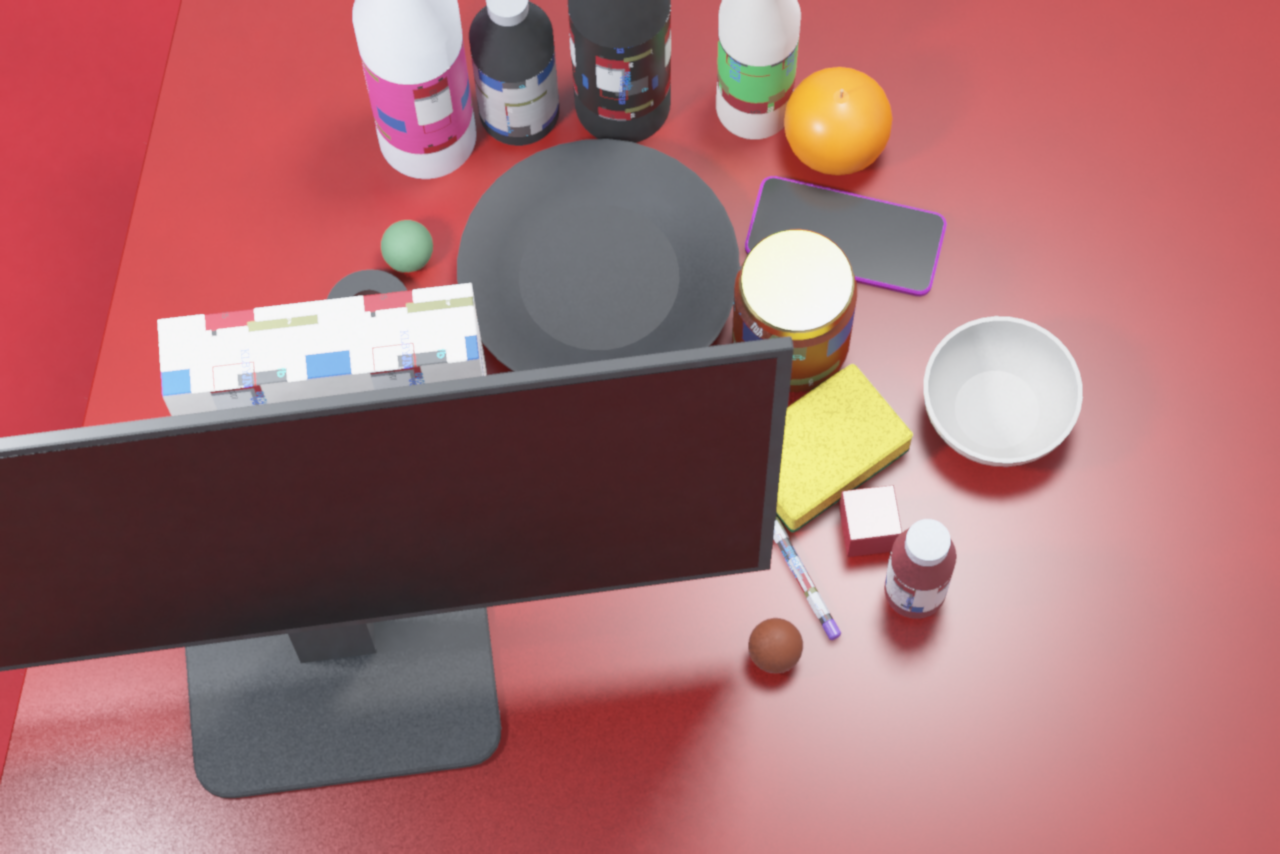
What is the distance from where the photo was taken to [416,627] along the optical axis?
1.940 metres

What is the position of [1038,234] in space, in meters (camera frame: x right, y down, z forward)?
(0.307, -0.148, 2.063)

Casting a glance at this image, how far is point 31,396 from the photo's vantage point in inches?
113.38

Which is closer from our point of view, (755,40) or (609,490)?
(609,490)

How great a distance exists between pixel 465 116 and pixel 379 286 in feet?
0.476

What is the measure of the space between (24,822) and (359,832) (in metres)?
0.238

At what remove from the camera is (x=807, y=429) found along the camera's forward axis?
1.971 meters

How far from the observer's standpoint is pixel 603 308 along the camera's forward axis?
6.690 feet

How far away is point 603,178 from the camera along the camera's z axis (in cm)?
207.2

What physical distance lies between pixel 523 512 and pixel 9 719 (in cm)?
124.0

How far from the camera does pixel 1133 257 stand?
2.054 m

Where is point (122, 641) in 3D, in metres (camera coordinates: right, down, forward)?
(-0.348, 0.144, 1.802)

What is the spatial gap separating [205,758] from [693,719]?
349mm

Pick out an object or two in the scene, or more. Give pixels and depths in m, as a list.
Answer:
- monitor [380, 545]: 1.696 m
- sponge [836, 445]: 1.966 m

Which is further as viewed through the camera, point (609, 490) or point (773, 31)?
point (773, 31)

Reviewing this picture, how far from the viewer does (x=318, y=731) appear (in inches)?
75.29

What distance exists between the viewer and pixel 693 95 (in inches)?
83.11
